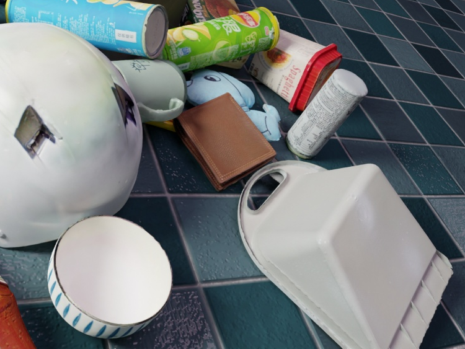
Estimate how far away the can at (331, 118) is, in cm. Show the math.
Opposite edges: (357, 75), (294, 154)
Actual span parallel to the image plane ≈ 15.4 cm
Span in pixels = √((357 - 294)² + (154 - 75)²) = 101 px
Focal length ≈ 570 px
Distance from the camera = focal length × actual span / span in pixels = 570 × 15.4 / 101 = 86.9 cm
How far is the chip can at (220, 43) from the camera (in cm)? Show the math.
Opposite edges: (160, 56), (279, 26)
Actual span parallel to the image plane ≈ 18.8 cm
Span in pixels = √((279 - 160)² + (56 - 26)²) = 123 px
Distance from the camera = focal length × actual span / span in pixels = 570 × 18.8 / 123 = 87.1 cm
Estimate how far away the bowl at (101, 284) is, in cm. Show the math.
Opposite edges: (46, 277), (172, 277)
Actual span parallel to the image plane ≈ 12.0 cm
Span in pixels = 172 - 46 = 126 px
Distance from the camera = focal length × actual span / span in pixels = 570 × 12.0 / 126 = 54.3 cm
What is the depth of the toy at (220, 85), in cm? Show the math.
Opposite edges: (187, 81), (280, 124)
Actual span parallel to the image plane ≈ 15.7 cm
Span in pixels = √((280 - 187)² + (124 - 81)²) = 102 px
Distance from the camera = focal length × actual span / span in pixels = 570 × 15.7 / 102 = 87.7 cm
